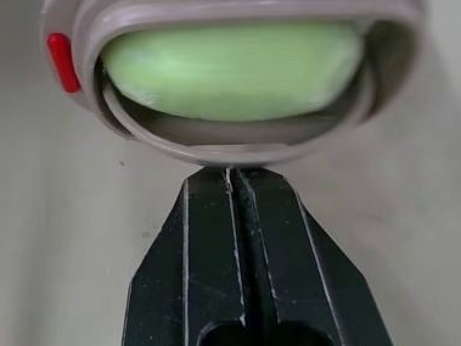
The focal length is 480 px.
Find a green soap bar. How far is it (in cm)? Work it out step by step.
Pixel: (266, 70)
Endpoints: (109, 78), (356, 67)
Span in the image = sqrt((356 - 109)^2 + (78 - 67)^2) = 247 px
Physical span: about 3.9 cm
Depth = focal length * physical span / span in the image = 480 * 3.9 / 247 = 7.6 cm
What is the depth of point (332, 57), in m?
0.071
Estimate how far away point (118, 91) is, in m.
0.082
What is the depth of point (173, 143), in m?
0.082
